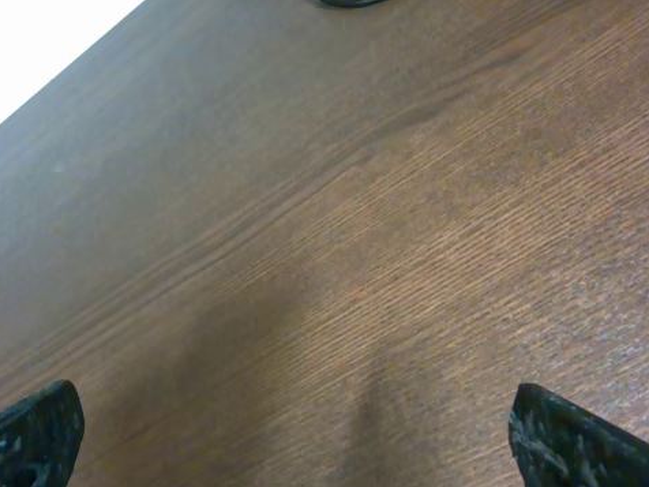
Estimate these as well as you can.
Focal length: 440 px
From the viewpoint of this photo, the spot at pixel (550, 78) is 22.4 centimeters away.
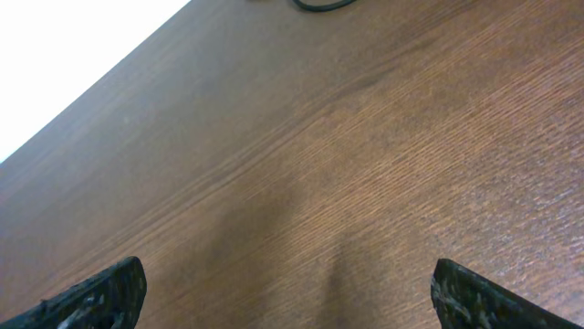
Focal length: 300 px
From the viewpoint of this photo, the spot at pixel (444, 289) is 8.7 centimeters away.
